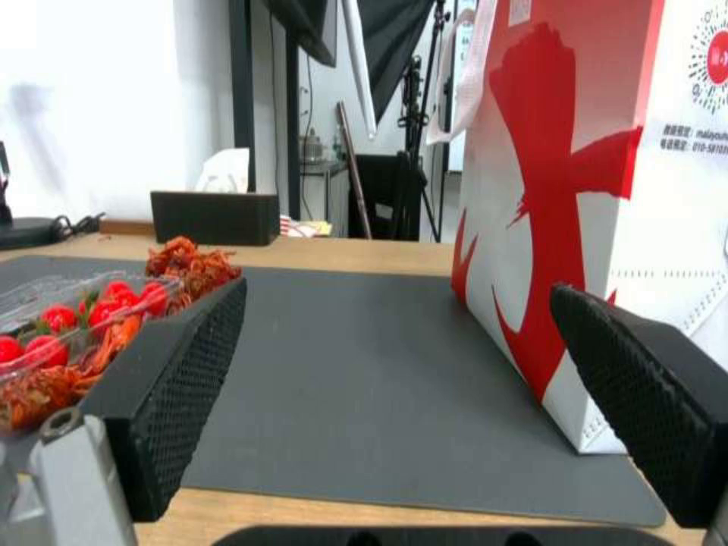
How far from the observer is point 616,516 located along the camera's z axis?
203 mm

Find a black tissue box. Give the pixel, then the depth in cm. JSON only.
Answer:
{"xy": [216, 215], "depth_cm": 72.7}

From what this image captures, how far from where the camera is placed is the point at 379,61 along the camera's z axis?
1.290 m

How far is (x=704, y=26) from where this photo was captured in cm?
19.8

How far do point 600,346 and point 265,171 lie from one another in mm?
1106

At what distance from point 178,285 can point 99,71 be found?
0.613 meters

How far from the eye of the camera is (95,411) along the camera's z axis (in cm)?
6.9

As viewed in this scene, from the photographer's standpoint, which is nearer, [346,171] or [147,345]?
[147,345]

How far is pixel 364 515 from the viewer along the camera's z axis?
0.205 m

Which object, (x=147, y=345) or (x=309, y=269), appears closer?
(x=147, y=345)

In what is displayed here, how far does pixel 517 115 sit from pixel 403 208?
2.098m

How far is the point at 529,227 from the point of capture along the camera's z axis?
11.33 inches

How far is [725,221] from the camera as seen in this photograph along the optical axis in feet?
0.738

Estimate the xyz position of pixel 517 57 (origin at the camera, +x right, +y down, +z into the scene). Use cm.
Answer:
(12.3, -13.1, 29.3)

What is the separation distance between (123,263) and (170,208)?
0.534 ft

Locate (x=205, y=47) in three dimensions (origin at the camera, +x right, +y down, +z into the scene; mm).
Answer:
(-376, -404, 861)

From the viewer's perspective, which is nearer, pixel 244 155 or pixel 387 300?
pixel 387 300

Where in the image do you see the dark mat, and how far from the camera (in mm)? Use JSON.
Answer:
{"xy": [364, 357], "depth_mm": 357}

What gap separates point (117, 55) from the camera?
773 millimetres
